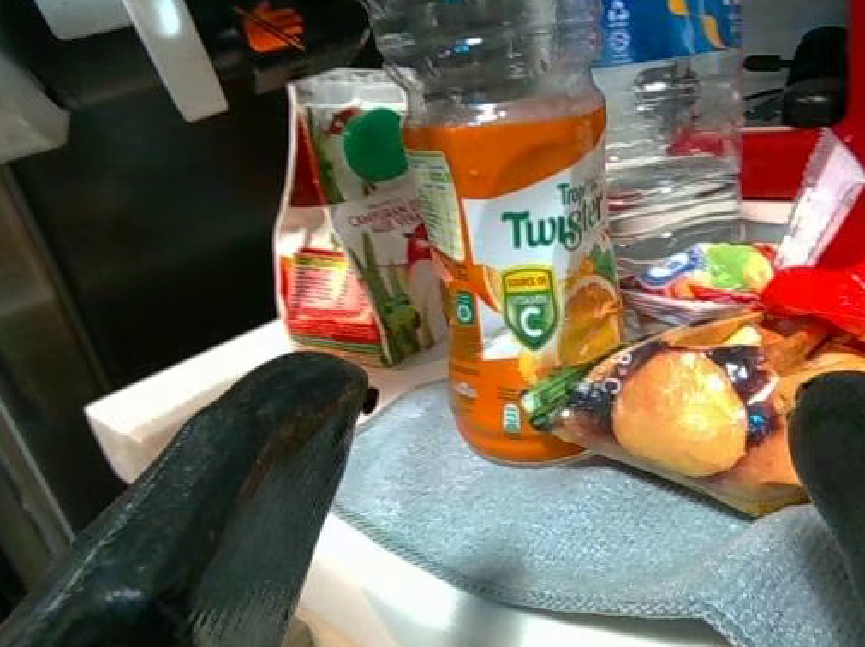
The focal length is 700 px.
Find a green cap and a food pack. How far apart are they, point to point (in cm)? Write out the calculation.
Green cap: pixel (374, 132), depth ≈ 26.4 cm
Food pack: pixel (358, 286), depth ≈ 27.3 cm
Difference across the image ≈ 5.9 cm
Depth difference = 27.3 - 26.4 = 0.9 cm
Total distance = √(difference across the image² + depth difference²) = √(5.9² + 0.9²) = 6.0 cm
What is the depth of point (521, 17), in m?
0.160
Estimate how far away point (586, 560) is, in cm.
15.7
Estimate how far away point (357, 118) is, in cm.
26.1
